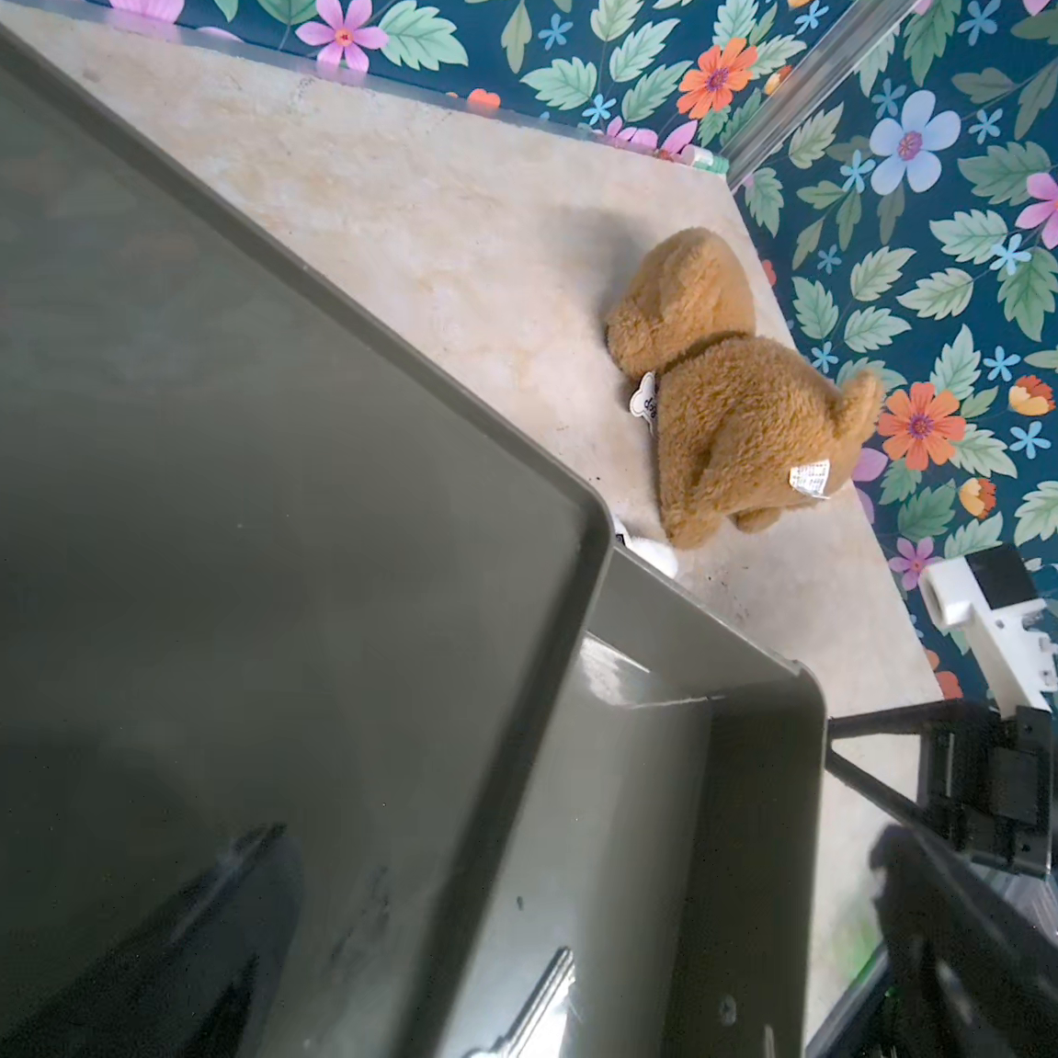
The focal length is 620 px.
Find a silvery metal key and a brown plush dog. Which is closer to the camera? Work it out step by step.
Silvery metal key: pixel (555, 983), depth ≈ 19.0 cm
Brown plush dog: pixel (751, 416), depth ≈ 42.4 cm
Comparison: 19.0 < 42.4
Closer: silvery metal key
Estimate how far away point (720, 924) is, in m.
0.21
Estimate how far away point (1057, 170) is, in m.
0.55
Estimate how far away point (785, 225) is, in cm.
74.7
